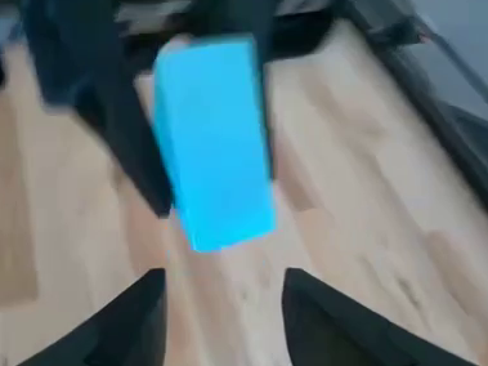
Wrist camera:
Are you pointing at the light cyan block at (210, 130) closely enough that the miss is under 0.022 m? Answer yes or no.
No.
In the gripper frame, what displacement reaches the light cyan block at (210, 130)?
Left: 0.004 m, then up: 0.037 m, then forward: 0.022 m.
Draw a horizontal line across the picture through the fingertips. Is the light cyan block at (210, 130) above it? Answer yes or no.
Yes.
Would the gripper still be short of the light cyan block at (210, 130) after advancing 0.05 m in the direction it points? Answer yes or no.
No.
